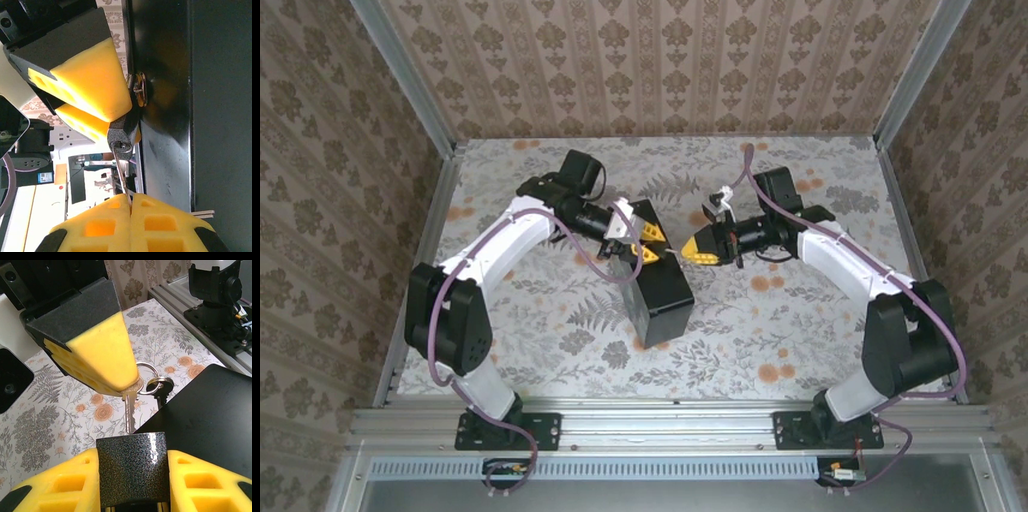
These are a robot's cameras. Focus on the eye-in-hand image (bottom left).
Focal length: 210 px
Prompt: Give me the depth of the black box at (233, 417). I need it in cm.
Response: Roughly 11.4 centimetres.

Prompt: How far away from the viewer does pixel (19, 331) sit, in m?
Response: The camera is 0.159 metres from pixel (19, 331).

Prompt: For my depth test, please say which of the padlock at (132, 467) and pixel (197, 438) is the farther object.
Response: That's pixel (197, 438).

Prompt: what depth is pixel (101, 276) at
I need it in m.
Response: Around 0.140 metres.

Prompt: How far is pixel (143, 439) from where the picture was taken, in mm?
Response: It's about 88 millimetres away.

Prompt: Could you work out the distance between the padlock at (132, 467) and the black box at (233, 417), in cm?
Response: Roughly 6.7 centimetres.

